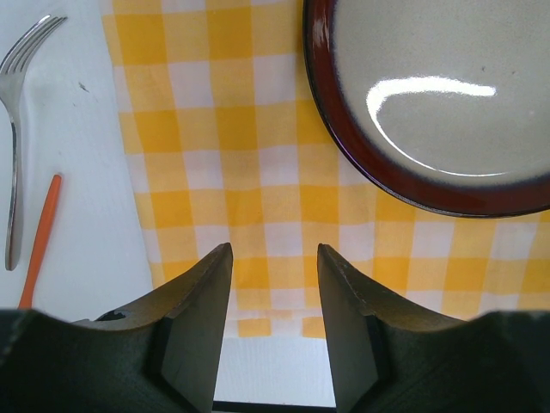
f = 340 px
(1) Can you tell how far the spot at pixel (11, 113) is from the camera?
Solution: 22.0 centimetres
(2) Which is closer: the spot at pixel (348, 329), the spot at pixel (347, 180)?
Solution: The spot at pixel (348, 329)
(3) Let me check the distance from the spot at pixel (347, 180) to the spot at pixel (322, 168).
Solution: 1.7 centimetres
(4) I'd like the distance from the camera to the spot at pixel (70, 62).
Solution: 20.4 centimetres
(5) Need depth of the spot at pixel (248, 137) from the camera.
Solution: 20.0 centimetres
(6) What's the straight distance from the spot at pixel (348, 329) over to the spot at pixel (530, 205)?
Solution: 16.1 centimetres
